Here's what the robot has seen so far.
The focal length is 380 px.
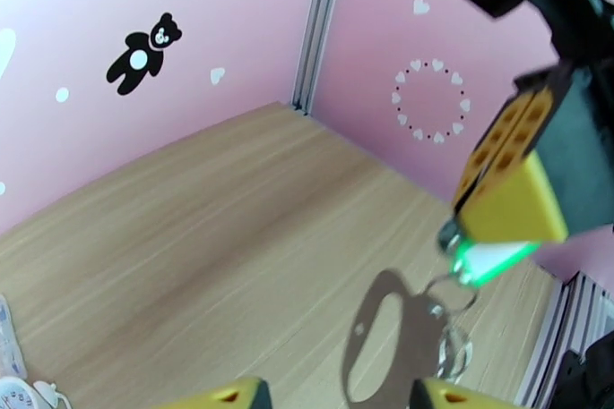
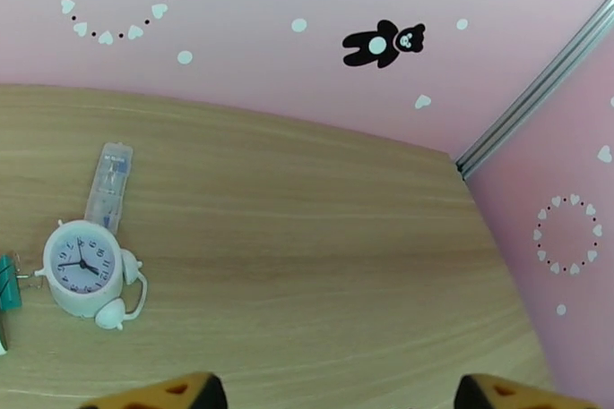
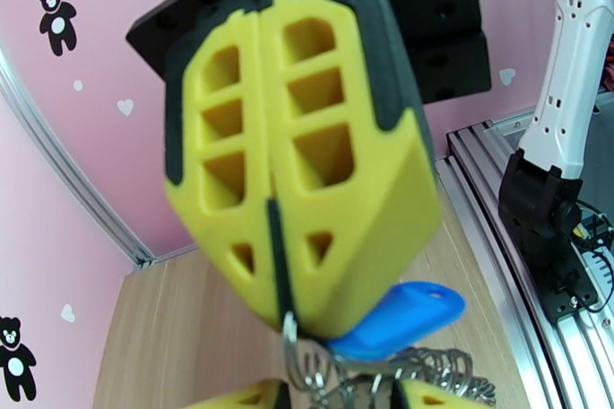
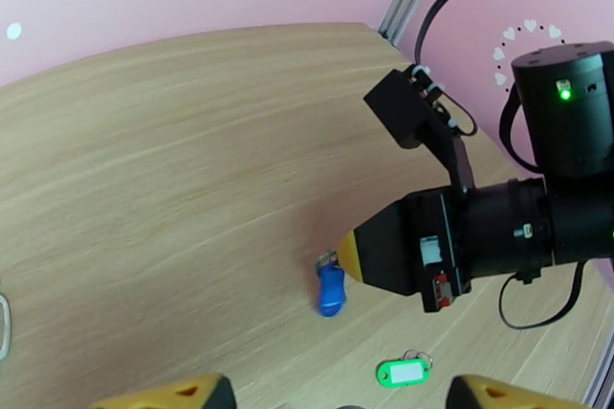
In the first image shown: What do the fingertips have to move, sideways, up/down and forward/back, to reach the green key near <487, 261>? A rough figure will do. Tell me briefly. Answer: Go 2 inches to the right, 0 inches up and 2 inches forward.
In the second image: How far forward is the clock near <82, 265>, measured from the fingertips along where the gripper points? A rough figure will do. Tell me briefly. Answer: Looks like 7 inches.
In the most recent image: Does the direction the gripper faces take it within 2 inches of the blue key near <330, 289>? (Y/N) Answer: N.
